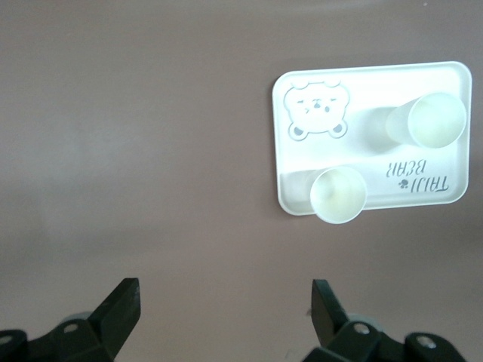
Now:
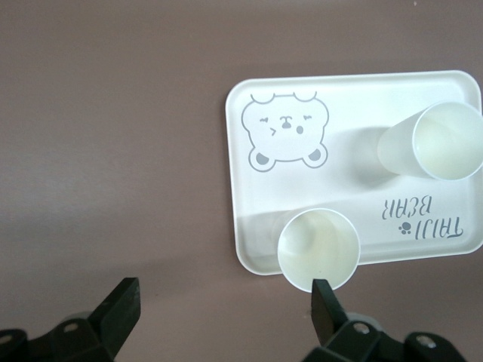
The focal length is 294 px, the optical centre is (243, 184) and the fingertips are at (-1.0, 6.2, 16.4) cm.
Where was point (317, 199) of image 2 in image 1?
[338, 161]
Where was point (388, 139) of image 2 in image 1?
[393, 117]
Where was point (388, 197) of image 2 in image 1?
[392, 160]
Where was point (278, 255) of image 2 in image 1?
[310, 200]
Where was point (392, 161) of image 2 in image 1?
[396, 133]
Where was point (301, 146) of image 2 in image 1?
[327, 122]
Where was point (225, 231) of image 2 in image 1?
[270, 185]
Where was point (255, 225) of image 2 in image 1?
[292, 180]
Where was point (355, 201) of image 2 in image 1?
[366, 163]
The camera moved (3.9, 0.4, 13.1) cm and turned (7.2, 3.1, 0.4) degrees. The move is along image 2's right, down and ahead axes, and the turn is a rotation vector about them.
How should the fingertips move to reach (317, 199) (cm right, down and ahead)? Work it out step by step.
In image 1: (338, 161)
Lens distortion: small
Corrected for the turn = (338, 161) rotated by (-7.2, -3.1, -0.4) degrees = (320, 197)
Disparity in x = 320 - 317 = 3 px, too small to triangulate
Depth by eye: about 34.5 cm
Right of the camera = (x - centre x) * depth / focal length = (317 - 243) * 34.5 / 294 = 8.7 cm
Down from the camera = (y - centre y) * depth / focal length = (199 - 184) * 34.5 / 294 = 1.8 cm
Offset = (right, down, depth) - fingertips = (8.7, 1.8, 34.5) - (-1.0, 6.2, 16.4) = (9.7, -4.4, 18.1) cm
Between the fingers? no
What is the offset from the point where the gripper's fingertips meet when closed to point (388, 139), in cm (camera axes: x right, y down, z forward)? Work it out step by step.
In image 1: (393, 117)
Lens distortion: small, but the point shifts too little to triangulate reliably
Depth by eye: about 32.2 cm
Right of the camera = (x - centre x) * depth / focal length = (388 - 243) * 32.2 / 294 = 15.9 cm
Down from the camera = (y - centre y) * depth / focal length = (139 - 184) * 32.2 / 294 = -4.9 cm
Offset = (right, down, depth) - fingertips = (15.9, -4.9, 32.2) - (-1.0, 6.2, 16.4) = (16.9, -11.1, 15.8) cm
Between the fingers? no
